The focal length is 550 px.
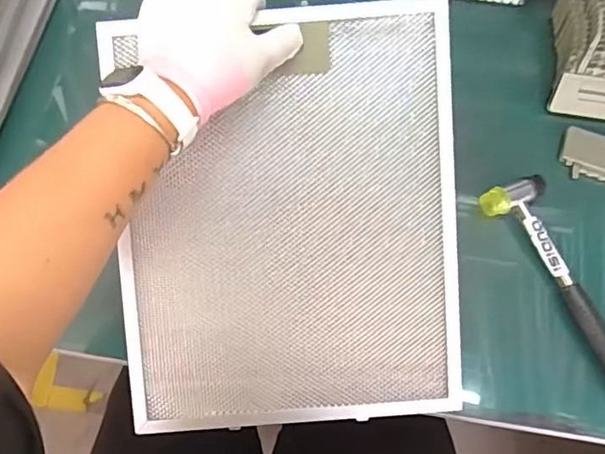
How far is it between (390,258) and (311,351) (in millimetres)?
104

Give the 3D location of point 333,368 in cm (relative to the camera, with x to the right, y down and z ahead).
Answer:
(2.6, 12.2, 47.4)

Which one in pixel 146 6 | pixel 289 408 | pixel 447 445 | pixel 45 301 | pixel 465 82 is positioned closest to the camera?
pixel 45 301

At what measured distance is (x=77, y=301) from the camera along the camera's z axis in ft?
1.08

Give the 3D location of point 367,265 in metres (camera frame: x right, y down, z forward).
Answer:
(0.053, 0.033, 0.473)

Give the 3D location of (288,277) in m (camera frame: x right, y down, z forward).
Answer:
(-0.013, 0.044, 0.474)

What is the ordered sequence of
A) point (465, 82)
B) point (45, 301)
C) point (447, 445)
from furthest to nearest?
1. point (465, 82)
2. point (447, 445)
3. point (45, 301)

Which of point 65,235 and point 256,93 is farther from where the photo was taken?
point 256,93

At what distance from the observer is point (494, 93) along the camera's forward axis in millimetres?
739

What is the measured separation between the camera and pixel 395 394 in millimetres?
478

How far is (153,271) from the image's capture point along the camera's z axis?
1.479ft

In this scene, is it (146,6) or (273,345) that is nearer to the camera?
(146,6)

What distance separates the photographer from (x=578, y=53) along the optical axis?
1.996ft

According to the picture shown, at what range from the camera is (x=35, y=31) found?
57.0 cm

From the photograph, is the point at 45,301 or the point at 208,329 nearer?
the point at 45,301

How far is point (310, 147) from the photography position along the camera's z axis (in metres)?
0.46

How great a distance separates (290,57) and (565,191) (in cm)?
69.1

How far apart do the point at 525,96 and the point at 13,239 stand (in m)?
0.62

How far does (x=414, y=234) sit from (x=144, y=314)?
23.7 cm

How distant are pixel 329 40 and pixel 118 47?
6.63 inches

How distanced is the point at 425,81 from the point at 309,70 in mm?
95

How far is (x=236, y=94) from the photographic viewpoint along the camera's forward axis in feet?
1.33

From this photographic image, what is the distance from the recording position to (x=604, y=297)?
856 mm
